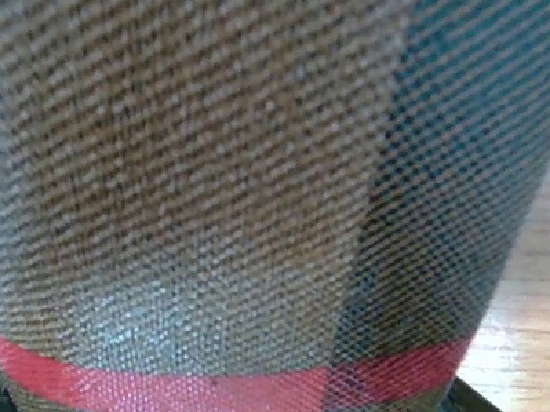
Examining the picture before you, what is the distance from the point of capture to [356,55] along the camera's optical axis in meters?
0.044

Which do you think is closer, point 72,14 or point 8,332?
point 72,14

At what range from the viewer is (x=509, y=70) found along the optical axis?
0.048m

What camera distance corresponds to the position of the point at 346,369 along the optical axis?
64 millimetres

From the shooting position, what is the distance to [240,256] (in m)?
0.054

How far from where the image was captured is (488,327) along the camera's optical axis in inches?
3.99

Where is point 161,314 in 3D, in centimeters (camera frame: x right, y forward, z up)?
(-1.2, 5.7, -1.2)

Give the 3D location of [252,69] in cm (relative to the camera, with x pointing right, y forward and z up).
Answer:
(-0.2, 4.4, 1.1)

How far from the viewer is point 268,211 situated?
0.168ft

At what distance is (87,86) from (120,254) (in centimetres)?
1.7

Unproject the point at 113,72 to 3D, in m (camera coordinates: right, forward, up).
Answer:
(-0.013, 0.043, 0.011)

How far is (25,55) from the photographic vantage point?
0.138 ft

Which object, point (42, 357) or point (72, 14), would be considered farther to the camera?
point (42, 357)

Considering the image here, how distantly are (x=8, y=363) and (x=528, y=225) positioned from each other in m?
0.077

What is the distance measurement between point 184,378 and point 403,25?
0.144 feet

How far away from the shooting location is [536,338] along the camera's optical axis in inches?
4.00

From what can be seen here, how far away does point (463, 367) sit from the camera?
10.9 centimetres

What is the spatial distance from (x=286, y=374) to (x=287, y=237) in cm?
1.9

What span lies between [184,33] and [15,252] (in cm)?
2.9
